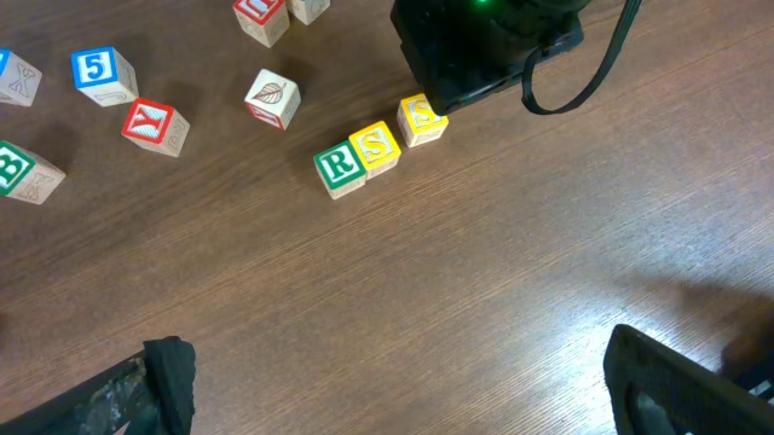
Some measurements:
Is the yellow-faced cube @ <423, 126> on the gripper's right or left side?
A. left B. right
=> B
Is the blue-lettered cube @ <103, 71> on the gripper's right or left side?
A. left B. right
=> A
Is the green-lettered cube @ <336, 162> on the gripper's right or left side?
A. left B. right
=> A
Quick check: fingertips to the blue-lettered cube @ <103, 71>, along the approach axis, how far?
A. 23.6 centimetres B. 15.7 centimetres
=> A
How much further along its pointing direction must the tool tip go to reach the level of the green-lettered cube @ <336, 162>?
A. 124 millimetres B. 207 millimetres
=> B
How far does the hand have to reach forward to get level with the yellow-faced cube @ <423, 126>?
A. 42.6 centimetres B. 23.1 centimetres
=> B
